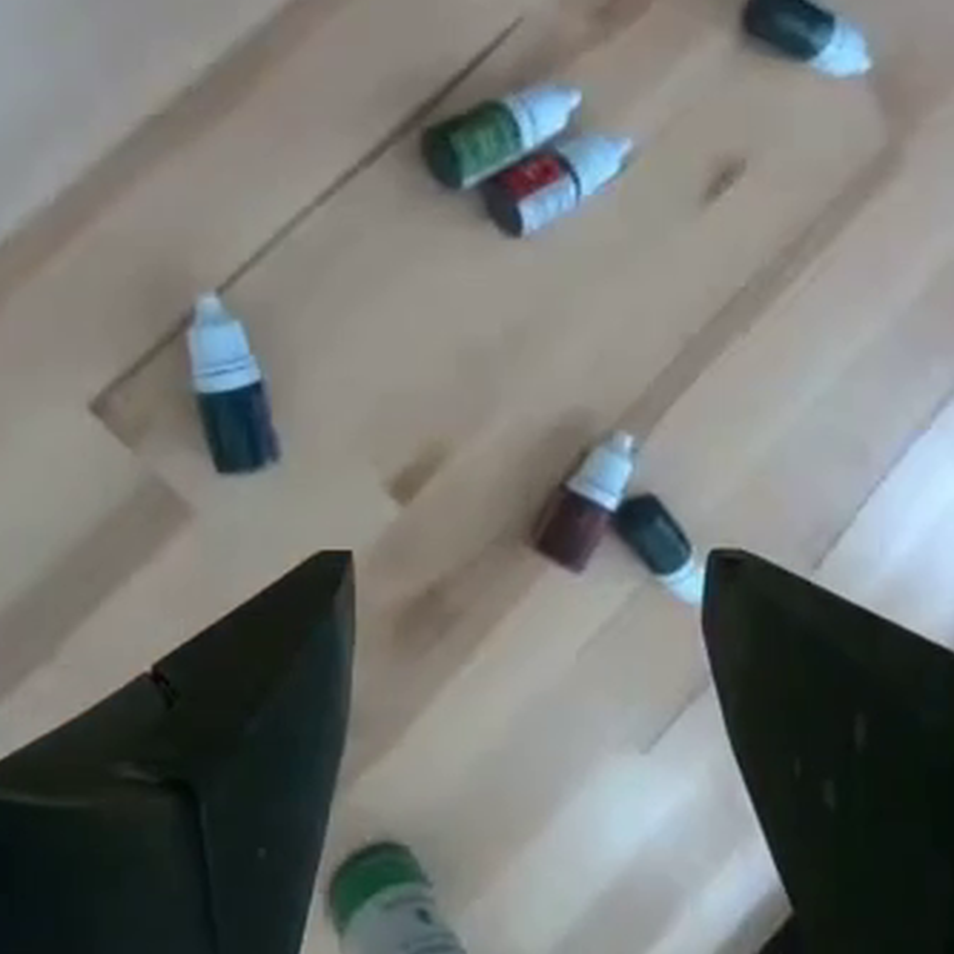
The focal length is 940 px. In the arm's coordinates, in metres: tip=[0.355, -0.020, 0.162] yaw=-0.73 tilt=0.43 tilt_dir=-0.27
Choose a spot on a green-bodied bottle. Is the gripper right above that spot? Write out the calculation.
Green-bodied bottle: at (502, 130)
Going straight down, the gripper lands at: (275, 414)
Offset right in the image ≈ 0.065 m
Offset up in the image ≈ 0.079 m
Image right, in the arm's axes = (cos(yaw), sin(yaw)) = (cos(-0.73), sin(-0.73)) = (0.745, -0.667)
Image up, in the arm's axes = (-sin(yaw), cos(yaw)) = (0.667, 0.745)
Move = offset right · image right + offset up · image up = 0.065 · (0.745, -0.667) + 0.079 · (0.667, 0.745) = (0.101, 0.015) m
Target = tip + move = (0.355, -0.020) + (0.101, 0.015) = (0.456, -0.005) m
Length of the move = √(0.101² + 0.015²) = 0.102 m
Lined up (within 0.02 m)? 0.102 ≥ 0.02, so no
